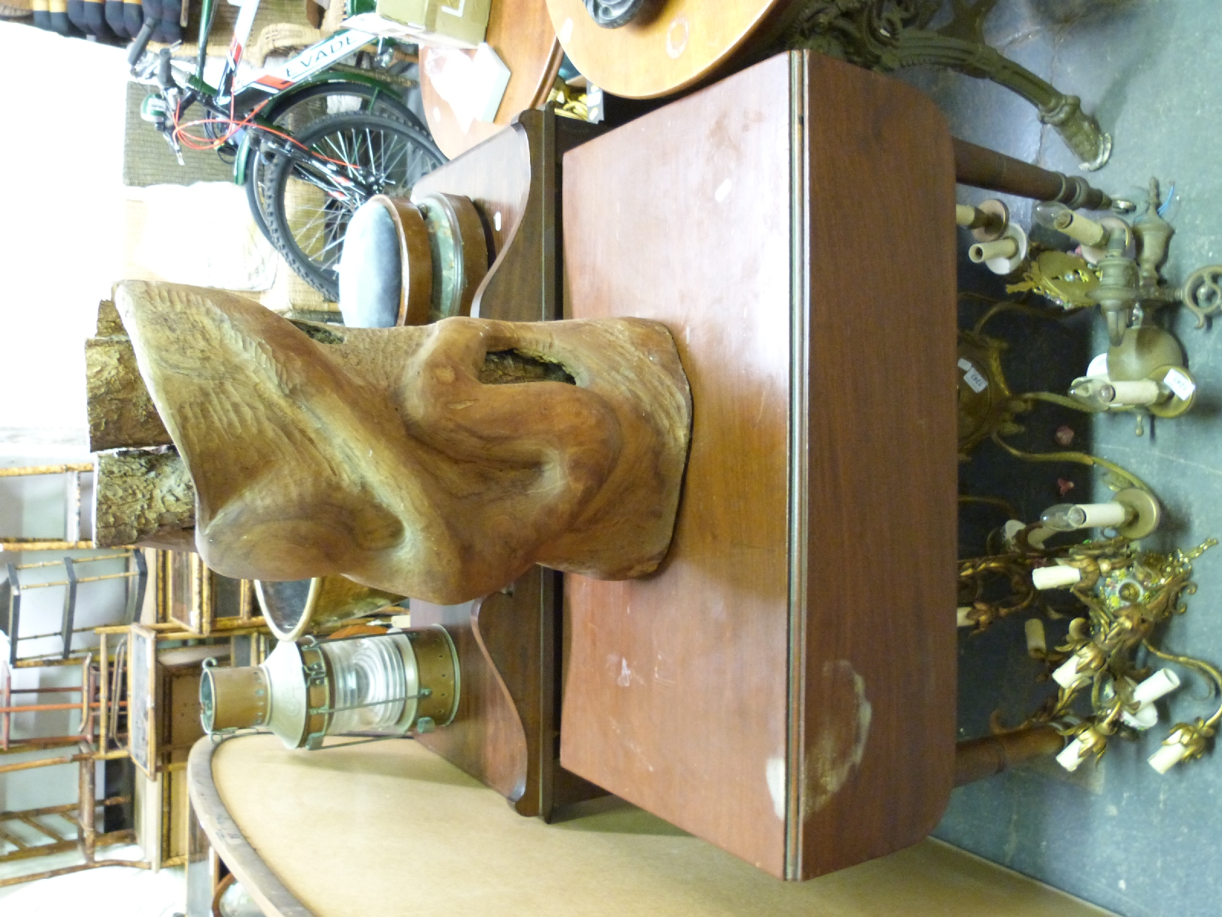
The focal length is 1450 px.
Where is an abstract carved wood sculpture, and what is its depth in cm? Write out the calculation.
Position in the image: (418, 443)
Opposite edges: (159, 413), (682, 472)
Span in the image = sqrt((682 - 159)^2 + (472 - 413)^2) = 526 px
Real span: about 60.7 cm
Depth = focal length * real span / span in the image = 1450 * 60.7 / 526 = 167.3 cm
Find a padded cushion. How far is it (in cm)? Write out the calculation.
Position in the image: (370, 269)
Opposite edges: (370, 327), (372, 202)
Span in the image = sqrt((372 - 370)^2 + (327 - 202)^2) = 125 px
Real span: about 20.8 cm
Depth = focal length * real span / span in the image = 1450 * 20.8 / 125 = 241.3 cm
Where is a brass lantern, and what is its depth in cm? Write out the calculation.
Position in the image: (339, 688)
Opposite edges: (199, 703), (456, 674)
Span in the image = sqrt((456 - 199)^2 + (703 - 674)^2) = 259 px
Real span: about 43.7 cm
Depth = focal length * real span / span in the image = 1450 * 43.7 / 259 = 244.7 cm
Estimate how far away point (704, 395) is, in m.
1.87
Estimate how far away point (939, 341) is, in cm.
183.8
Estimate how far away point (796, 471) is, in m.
1.72
